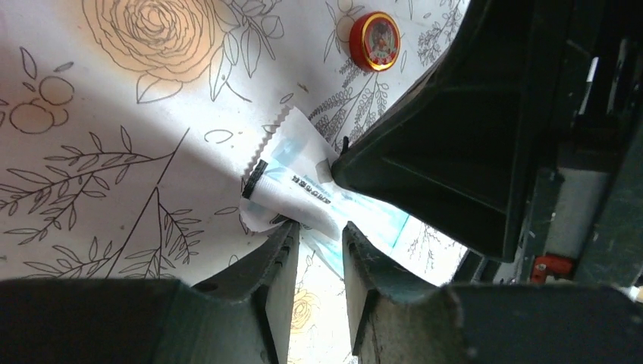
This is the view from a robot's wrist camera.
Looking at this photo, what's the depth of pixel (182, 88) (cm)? 11.5cm
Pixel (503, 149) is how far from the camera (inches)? 3.8in
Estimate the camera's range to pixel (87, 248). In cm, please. 11.0cm
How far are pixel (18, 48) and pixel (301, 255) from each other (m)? 0.125m
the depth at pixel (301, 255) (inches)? 6.3in
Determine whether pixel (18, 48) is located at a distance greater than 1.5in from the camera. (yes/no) yes
